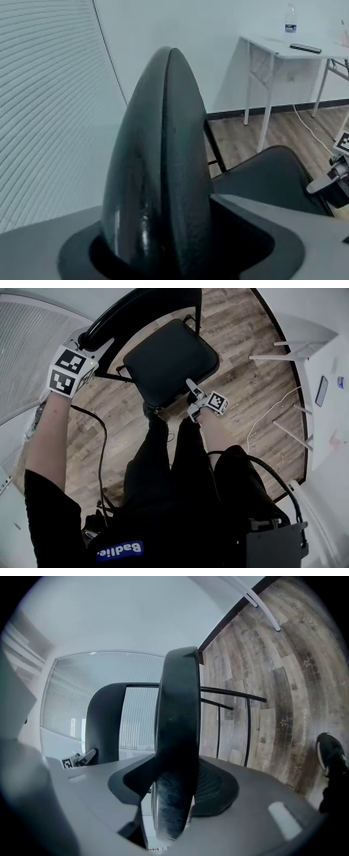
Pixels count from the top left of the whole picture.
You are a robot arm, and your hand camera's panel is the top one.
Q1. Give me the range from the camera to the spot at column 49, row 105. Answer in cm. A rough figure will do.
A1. 49

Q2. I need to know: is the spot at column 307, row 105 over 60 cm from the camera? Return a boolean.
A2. true

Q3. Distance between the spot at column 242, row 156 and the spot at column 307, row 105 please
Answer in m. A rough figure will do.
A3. 1.01

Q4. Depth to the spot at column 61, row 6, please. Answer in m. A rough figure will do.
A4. 0.47

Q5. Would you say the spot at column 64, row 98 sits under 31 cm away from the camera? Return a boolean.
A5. false

